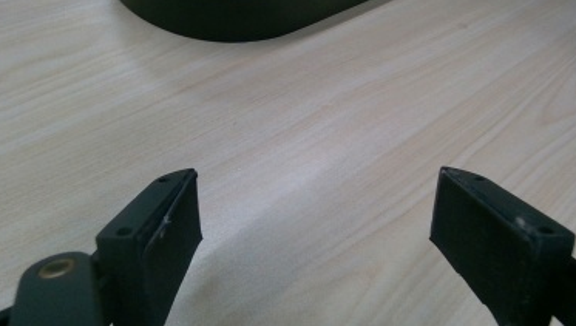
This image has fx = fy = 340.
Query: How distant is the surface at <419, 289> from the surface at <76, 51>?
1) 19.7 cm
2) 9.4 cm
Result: 1)
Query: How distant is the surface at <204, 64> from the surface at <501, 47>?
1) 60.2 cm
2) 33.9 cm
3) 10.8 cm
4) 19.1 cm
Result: 4)
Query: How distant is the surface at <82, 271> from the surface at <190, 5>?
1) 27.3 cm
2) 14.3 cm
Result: 2)
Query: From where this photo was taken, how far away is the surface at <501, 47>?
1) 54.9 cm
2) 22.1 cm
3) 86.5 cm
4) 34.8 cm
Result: 2)
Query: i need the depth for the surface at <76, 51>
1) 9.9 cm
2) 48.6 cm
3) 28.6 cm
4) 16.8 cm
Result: 4)
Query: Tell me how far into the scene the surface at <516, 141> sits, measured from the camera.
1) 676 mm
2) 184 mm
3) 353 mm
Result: 2)
